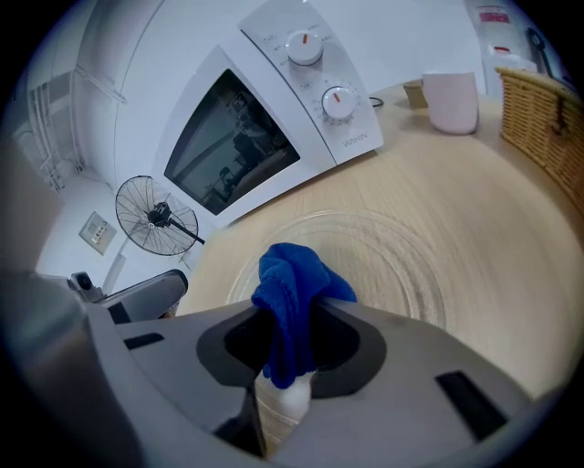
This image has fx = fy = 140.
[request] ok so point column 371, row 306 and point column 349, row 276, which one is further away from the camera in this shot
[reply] That would be point column 349, row 276.
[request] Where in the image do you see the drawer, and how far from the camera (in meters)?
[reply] I can't find the drawer in this picture.
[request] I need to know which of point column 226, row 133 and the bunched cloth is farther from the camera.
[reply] Point column 226, row 133, it's more distant.
